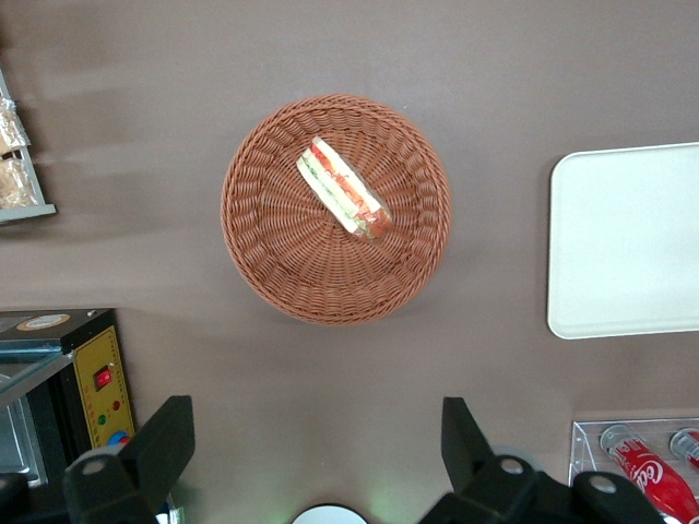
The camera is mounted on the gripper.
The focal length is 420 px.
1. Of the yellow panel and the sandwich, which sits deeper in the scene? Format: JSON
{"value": "yellow panel"}
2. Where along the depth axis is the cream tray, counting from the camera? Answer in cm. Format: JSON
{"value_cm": 58.7}
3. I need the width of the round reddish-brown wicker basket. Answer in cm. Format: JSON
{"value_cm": 29.3}
